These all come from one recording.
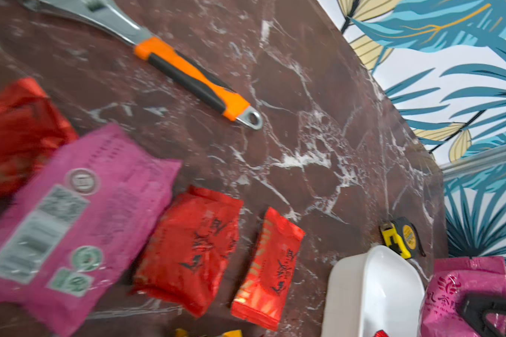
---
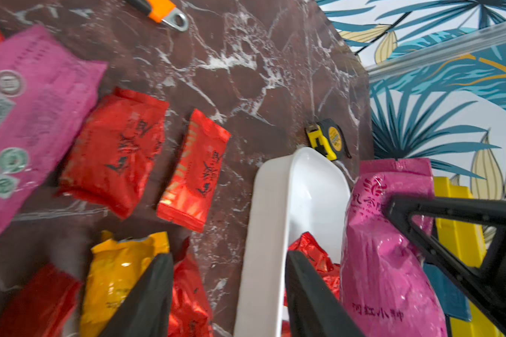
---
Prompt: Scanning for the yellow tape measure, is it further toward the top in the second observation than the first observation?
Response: Yes

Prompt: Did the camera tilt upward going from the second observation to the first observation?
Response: Yes

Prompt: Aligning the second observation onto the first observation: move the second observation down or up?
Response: Down

